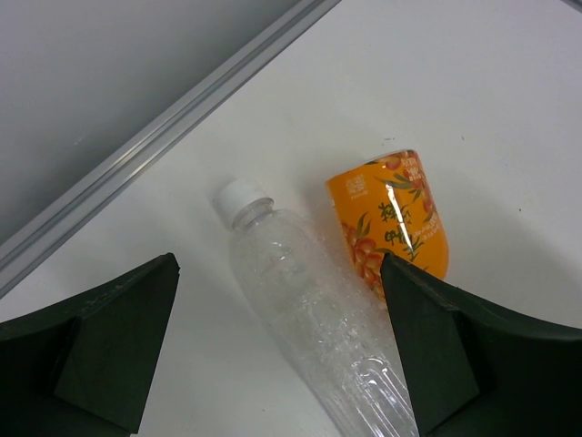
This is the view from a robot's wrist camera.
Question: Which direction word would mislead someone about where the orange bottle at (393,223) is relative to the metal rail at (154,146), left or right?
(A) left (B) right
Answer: A

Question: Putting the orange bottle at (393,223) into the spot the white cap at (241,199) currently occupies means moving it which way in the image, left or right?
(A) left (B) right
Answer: A

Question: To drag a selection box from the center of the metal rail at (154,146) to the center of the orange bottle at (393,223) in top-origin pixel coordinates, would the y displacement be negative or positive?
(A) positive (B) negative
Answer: A

